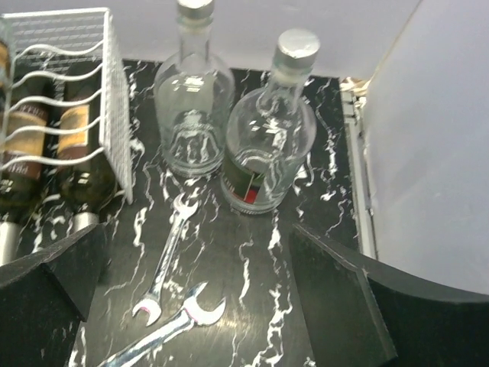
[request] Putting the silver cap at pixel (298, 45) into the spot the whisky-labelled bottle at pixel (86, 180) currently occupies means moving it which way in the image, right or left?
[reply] left
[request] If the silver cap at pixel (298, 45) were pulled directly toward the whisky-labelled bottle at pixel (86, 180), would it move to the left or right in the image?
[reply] left
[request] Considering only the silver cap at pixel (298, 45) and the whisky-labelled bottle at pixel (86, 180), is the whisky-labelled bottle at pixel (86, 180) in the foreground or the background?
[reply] the background
